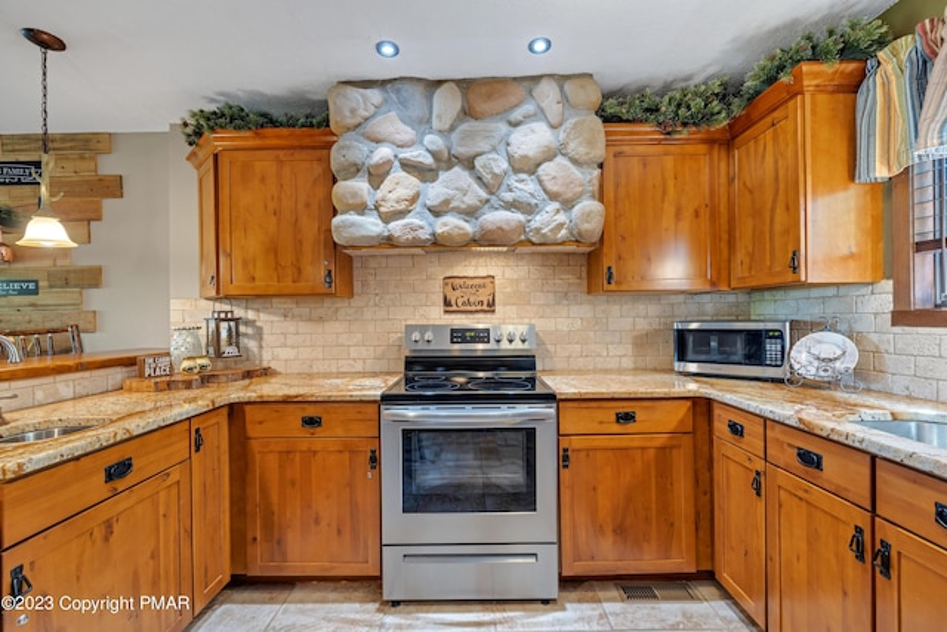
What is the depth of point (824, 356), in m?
1.903
